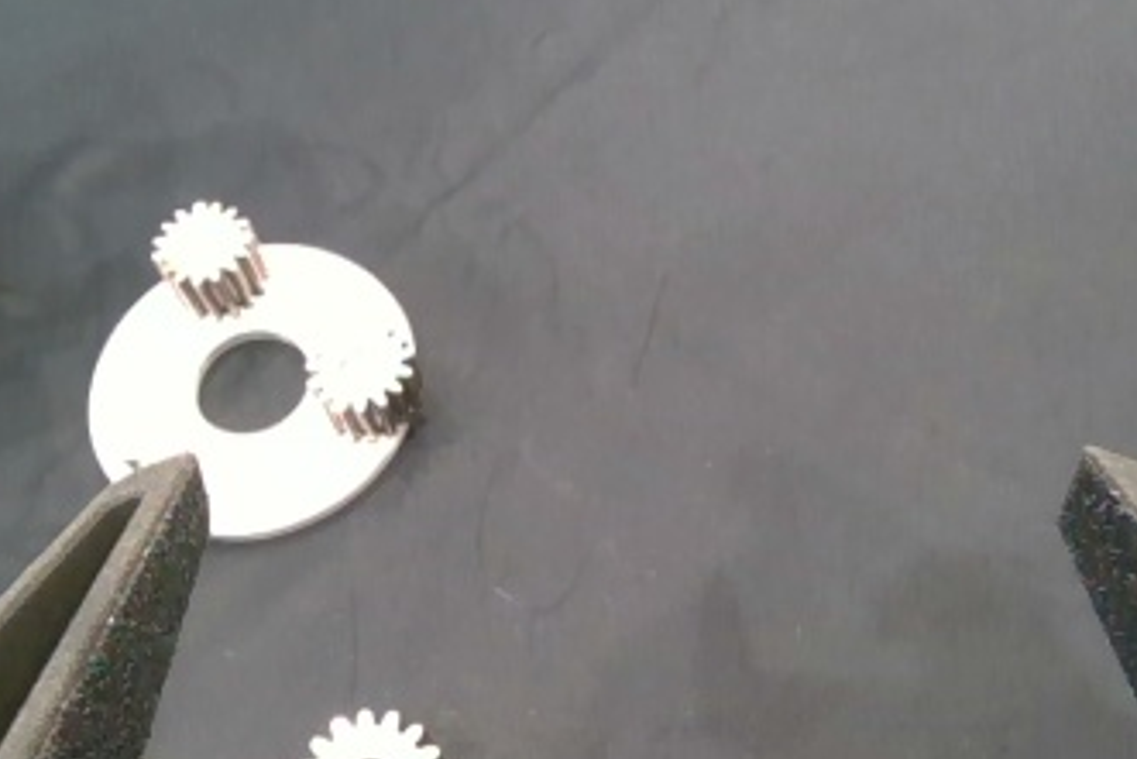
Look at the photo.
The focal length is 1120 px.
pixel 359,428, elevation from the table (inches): 0.6
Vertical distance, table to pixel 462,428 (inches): 0.0
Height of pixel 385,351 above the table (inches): 1.4
